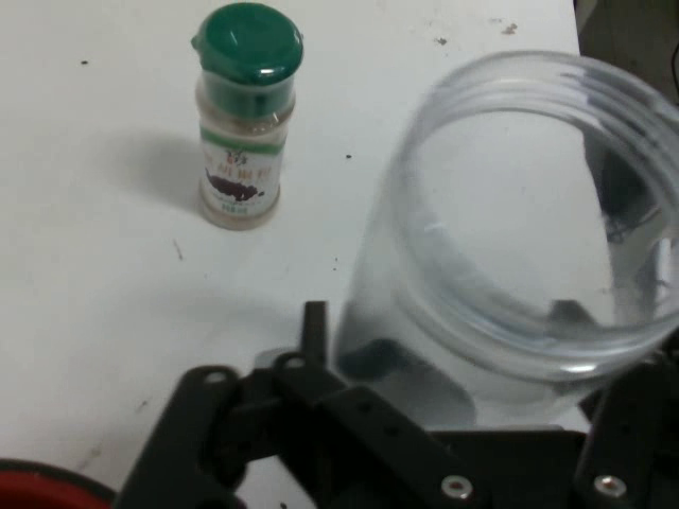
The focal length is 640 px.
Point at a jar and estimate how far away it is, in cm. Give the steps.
Location: (248, 47)
Edge pixels: (199, 116), (290, 116)
Size in pixels = 290 - 199 = 91 px
Physical size ~ 3.4 cm
Distance from the camera = focal length * physical size / size in pixels = 640 * 3.4 / 91 = 23.9 cm
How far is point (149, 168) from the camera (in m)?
0.31
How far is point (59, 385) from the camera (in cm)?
26.0
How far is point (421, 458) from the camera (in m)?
0.10
